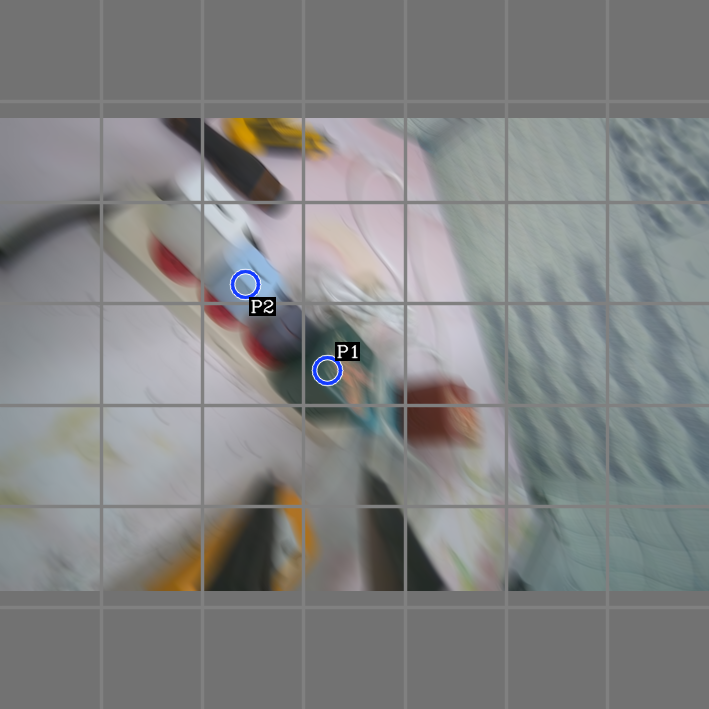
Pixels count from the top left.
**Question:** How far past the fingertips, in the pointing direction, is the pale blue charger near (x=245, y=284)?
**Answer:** approx. 5.5 inches

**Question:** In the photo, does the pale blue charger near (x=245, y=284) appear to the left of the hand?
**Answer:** yes

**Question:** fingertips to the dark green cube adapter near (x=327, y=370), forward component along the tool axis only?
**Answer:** approx. 4.7 inches

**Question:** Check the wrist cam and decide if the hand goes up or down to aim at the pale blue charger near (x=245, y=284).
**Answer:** up

